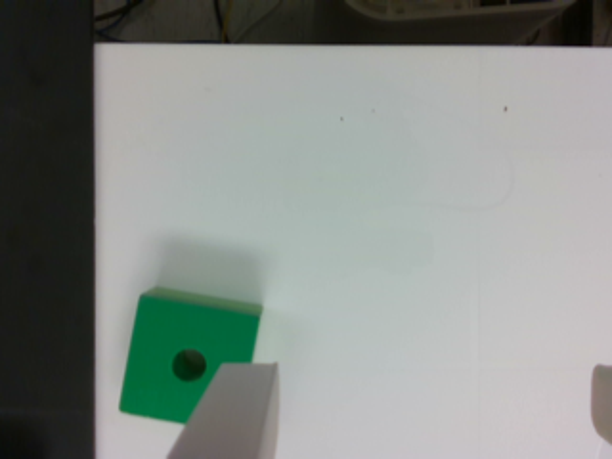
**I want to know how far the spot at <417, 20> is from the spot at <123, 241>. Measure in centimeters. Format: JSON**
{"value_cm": 63.8}

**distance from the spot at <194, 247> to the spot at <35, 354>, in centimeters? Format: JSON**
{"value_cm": 10.1}

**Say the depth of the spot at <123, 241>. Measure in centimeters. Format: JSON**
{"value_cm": 31.5}

